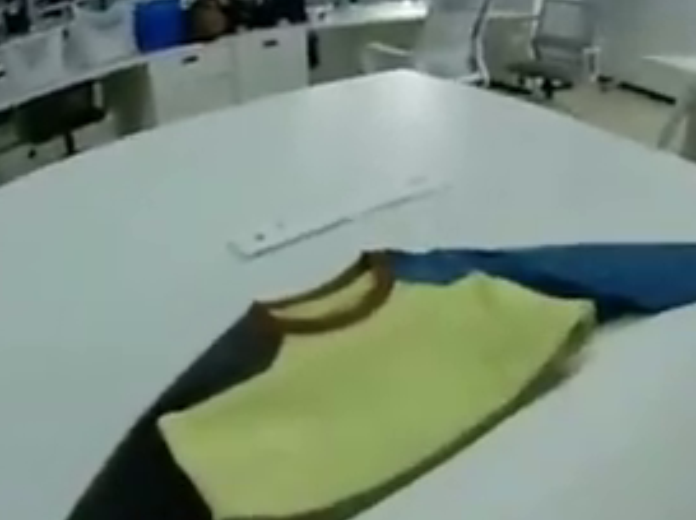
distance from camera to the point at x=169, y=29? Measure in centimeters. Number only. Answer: 224
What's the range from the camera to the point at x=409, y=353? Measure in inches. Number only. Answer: 16
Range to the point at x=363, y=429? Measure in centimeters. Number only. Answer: 34
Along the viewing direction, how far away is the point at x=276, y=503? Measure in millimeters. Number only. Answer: 274
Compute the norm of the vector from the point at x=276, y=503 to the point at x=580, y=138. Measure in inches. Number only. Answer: 32
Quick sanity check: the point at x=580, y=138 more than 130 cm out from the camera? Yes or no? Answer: No.
